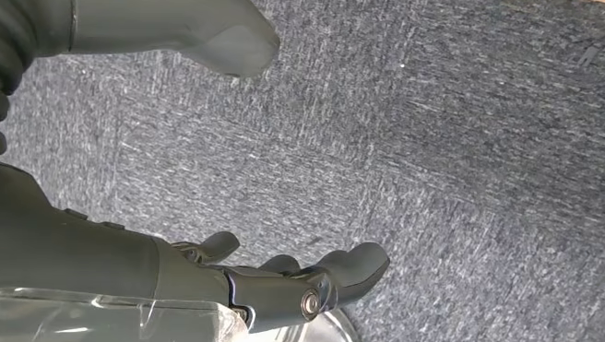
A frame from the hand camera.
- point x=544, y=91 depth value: 53.8 centimeters
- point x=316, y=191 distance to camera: 66.8 centimeters
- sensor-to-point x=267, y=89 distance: 63.5 centimeters
